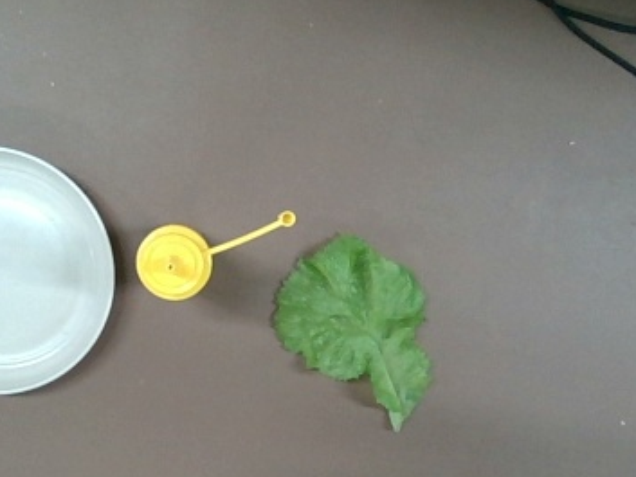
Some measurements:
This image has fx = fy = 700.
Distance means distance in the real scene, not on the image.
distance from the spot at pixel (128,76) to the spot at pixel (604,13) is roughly 15 in
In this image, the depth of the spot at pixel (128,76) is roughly 22 in.
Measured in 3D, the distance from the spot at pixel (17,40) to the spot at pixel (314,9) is 9 in.
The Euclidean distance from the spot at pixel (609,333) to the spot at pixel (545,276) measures 3 in.
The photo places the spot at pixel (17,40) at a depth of 22 in.
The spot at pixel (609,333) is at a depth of 25 in.
